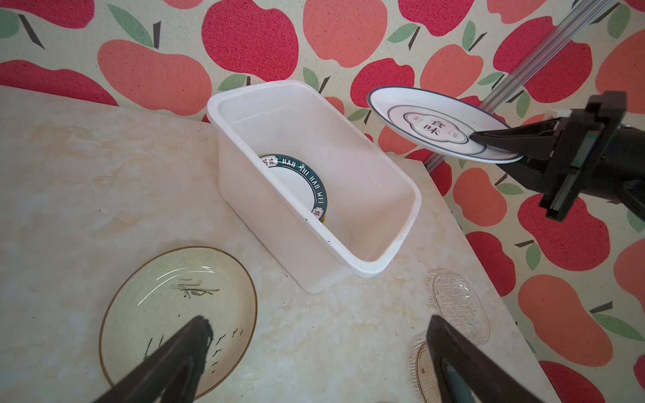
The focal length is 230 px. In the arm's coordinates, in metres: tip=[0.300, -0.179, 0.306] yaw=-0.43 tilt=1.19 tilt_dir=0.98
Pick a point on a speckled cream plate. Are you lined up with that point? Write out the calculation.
Speckled cream plate: pixel (193, 281)
Where the gripper would land if lowered straight down: (235, 377)
Error right in the image ≈ -0.085 m
Error up in the image ≈ 0.107 m
Image right, in the arm's axes = (cos(yaw), sin(yaw)) = (cos(-0.43), sin(-0.43)) = (0.909, -0.417)
Image up, in the arm's axes = (-sin(yaw), cos(yaw)) = (0.417, 0.909)
Move = error right × image right + error up × image up = -0.085 × (0.909, -0.417) + 0.107 × (0.417, 0.909) = (-0.033, 0.133) m
Target = tip + move = (0.300, -0.179) + (-0.033, 0.133) = (0.267, -0.046) m
Length of the move = √((-0.033)² + 0.133²) = 0.137 m
Lined up (within 0.02 m)? 0.137 ≥ 0.02, so no
